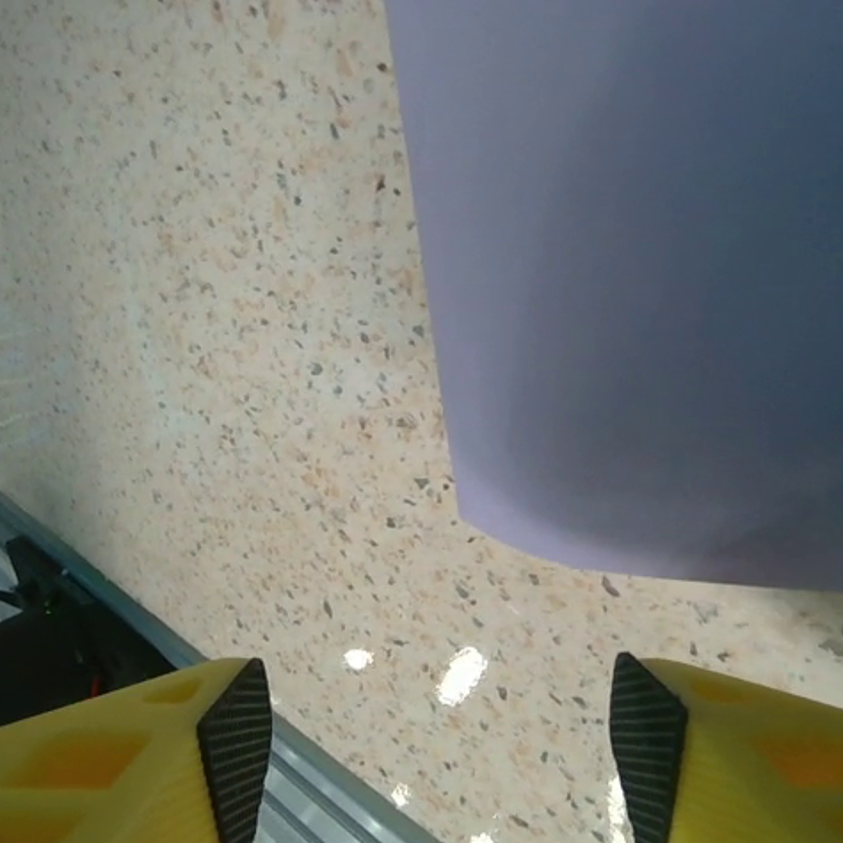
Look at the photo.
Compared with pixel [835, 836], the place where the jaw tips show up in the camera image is higher.
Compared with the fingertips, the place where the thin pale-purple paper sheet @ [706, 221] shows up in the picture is higher.
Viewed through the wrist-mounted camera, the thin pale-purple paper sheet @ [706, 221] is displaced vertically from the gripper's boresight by 5.7 cm up.
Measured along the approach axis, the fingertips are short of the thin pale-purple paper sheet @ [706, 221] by 2.5 cm.
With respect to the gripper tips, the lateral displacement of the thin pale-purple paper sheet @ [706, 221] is 3.4 cm right.
